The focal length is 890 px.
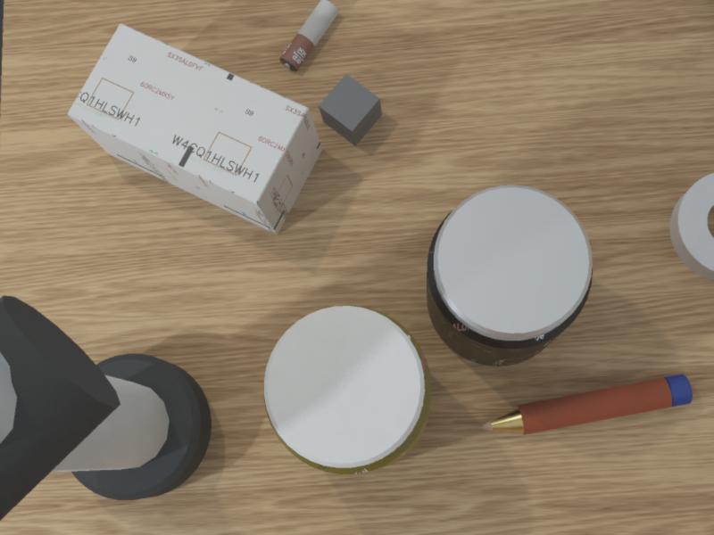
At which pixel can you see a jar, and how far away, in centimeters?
(507,275), 44.3 centimeters

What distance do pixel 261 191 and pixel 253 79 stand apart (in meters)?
0.12

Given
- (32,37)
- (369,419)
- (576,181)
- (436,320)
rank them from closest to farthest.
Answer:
1. (369,419)
2. (436,320)
3. (576,181)
4. (32,37)

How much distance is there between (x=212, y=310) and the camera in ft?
1.86

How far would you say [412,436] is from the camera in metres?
0.44

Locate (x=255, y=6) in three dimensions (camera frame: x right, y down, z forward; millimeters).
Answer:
(-69, -178, 610)

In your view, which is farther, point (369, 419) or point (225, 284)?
point (225, 284)

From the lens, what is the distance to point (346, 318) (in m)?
0.44

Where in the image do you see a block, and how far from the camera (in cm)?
[351,110], 56.0 cm

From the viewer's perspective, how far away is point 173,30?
61.1 centimetres

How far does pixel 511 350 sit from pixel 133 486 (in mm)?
231

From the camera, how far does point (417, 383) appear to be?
16.81 inches

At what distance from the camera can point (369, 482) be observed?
0.54 m

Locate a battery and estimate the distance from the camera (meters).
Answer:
(309, 35), 0.588 meters

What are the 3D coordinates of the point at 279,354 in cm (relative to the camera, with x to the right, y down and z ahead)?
(-3.8, 4.2, 43.5)

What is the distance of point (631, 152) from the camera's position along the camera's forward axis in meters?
0.57

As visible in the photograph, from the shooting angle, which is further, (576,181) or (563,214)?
(576,181)

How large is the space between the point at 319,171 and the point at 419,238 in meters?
0.08

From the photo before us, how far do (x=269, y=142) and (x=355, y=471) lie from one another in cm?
19.3

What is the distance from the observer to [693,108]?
572 mm
